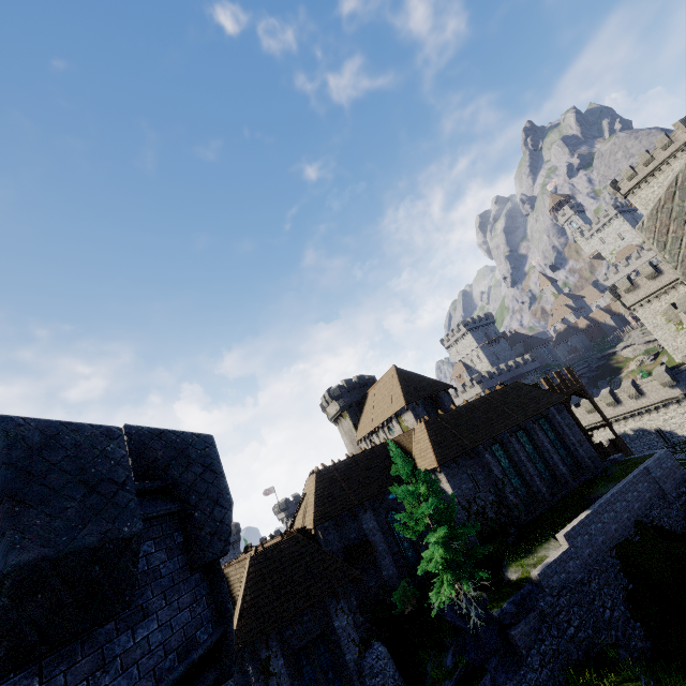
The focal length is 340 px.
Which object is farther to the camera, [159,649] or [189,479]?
[189,479]

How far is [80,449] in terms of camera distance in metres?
3.35

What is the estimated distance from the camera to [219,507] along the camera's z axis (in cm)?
526

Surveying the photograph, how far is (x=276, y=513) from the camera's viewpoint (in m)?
74.0

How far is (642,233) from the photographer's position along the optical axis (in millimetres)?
5613

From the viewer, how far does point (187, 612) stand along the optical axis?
4.30 m

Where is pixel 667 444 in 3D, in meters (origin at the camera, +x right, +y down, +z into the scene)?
(39.91, 12.47, 42.22)

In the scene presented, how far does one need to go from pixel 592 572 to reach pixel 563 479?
8787 millimetres

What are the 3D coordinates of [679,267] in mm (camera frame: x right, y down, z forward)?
(5216, -1173, 5324)

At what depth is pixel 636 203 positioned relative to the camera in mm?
53844

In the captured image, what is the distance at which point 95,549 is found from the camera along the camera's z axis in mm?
3057

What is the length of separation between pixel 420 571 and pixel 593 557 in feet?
35.8

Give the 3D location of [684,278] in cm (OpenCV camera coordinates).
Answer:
(527, -100, 529)

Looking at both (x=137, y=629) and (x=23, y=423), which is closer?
(x=23, y=423)

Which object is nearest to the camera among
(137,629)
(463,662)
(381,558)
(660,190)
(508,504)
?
(137,629)

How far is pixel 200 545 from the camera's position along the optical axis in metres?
4.89

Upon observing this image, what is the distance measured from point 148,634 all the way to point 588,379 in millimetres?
96673

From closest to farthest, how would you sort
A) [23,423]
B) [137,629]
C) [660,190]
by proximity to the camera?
1. [23,423]
2. [137,629]
3. [660,190]

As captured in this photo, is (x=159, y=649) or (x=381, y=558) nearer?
(x=159, y=649)

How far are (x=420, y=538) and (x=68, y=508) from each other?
2619 centimetres

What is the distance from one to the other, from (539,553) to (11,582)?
81.9 ft

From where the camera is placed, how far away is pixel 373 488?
2500 centimetres

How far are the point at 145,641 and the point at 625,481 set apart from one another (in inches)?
1156
